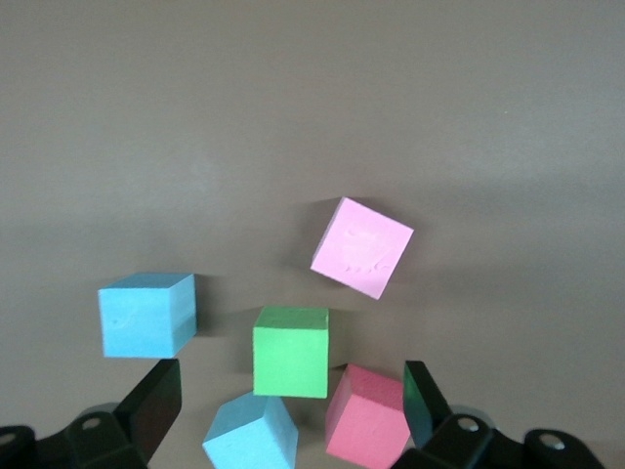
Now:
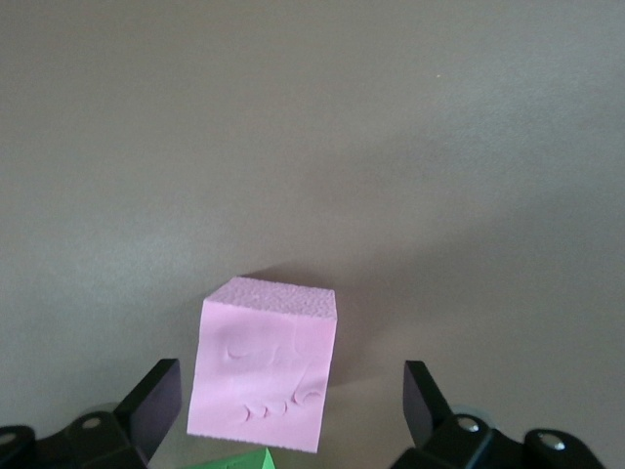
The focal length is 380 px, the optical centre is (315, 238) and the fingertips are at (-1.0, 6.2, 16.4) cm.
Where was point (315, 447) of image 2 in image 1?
[378, 297]
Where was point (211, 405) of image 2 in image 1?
[330, 256]
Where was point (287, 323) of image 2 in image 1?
[387, 224]
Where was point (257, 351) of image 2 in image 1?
[365, 234]
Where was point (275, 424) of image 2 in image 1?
[361, 277]
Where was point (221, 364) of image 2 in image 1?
[343, 236]
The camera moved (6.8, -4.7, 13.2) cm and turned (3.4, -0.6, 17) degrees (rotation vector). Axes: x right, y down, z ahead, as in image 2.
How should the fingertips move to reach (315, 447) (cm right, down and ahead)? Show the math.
Same point in image 1: (378, 297)
Lens distortion: small
With the camera's turn undone = (378, 297) rotated by (-3.4, 0.6, -17) degrees = (401, 298)
Parallax in y = 298 - 447 = -149 px
Pixels from centre = 298 - 238 = 60 px
Depth = (focal length · move down - pixels from centre · move ahead) / parallax = (380 · (-4.7) - 60 · 13.2) / (-149) = (-1786 - 792) / (-149) = -2578 / (-149) = 17.3 cm
Right of the camera = (x - centre x) · depth / focal length = (315 - 315) · 17.3 / 380 = 0.0 cm
Down from the camera = (y - centre y) · depth / focal length = (447 - 238) · 17.3 / 380 = 9.5 cm
Offset = (right, down, depth) - fingertips = (0.0, 9.5, 17.3) - (-1.0, 6.2, 16.4) = (1.0, 3.3, 0.9) cm
Between the fingers? no
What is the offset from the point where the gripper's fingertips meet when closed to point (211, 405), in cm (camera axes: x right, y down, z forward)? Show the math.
Same point in image 1: (330, 256)
Lens distortion: small
With the camera's turn undone = (330, 256) rotated by (-3.4, 0.6, -17) degrees = (342, 273)
Parallax in y = 273 - 405 = -132 px
Pixels from centre = 273 - 238 = 35 px
Depth = (focal length · move down - pixels from centre · move ahead) / parallax = (380 · (-4.7) - 35 · 13.2) / (-132) = (-1786 - 462) / (-132) = -2248 / (-132) = 17.0 cm
Right of the camera = (x - centre x) · depth / focal length = (211 - 315) · 17.0 / 380 = -4.7 cm
Down from the camera = (y - centre y) · depth / focal length = (405 - 238) · 17.0 / 380 = 7.5 cm
Offset = (right, down, depth) - fingertips = (-4.7, 7.5, 17.0) - (-1.0, 6.2, 16.4) = (-3.7, 1.3, 0.6) cm
Between the fingers? maybe
